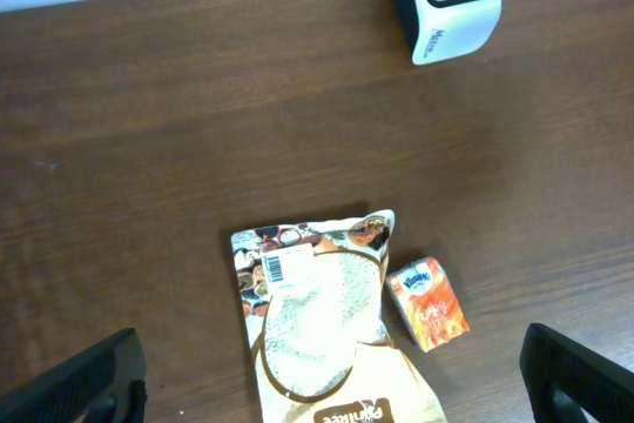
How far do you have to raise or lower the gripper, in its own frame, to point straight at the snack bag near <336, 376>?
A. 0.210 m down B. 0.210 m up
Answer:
A
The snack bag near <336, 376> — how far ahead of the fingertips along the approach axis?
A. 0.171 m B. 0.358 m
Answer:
A
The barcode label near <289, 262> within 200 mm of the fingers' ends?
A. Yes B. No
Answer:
B
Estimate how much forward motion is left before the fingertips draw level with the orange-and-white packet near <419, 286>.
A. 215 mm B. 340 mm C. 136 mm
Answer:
A
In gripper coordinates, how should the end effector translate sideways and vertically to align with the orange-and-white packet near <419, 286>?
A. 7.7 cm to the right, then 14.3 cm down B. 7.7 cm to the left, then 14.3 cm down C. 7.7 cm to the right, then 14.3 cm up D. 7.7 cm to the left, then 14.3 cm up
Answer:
A
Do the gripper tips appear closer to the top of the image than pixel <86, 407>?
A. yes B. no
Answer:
A
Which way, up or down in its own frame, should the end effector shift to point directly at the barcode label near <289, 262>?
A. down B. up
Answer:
A
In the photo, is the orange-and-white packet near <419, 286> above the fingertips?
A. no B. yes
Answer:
B
